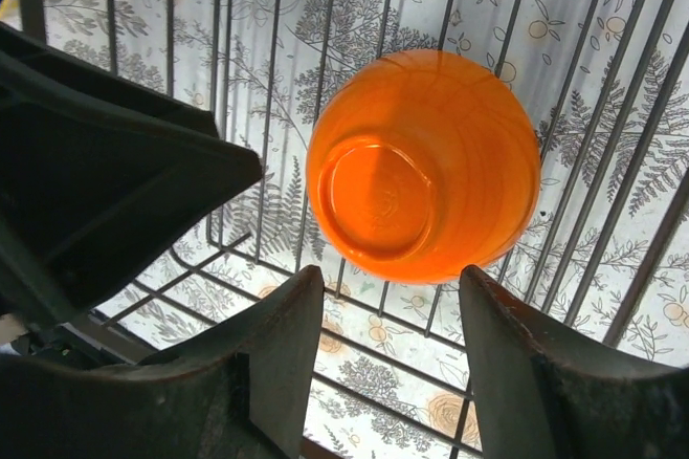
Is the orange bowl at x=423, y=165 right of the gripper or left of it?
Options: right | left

right

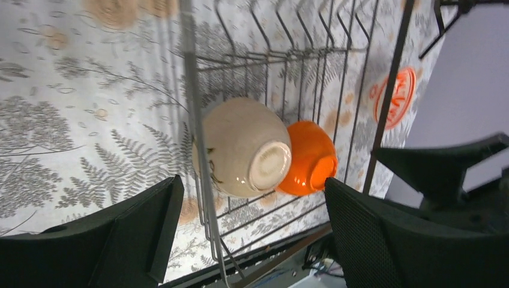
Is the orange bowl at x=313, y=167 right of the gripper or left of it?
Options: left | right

right

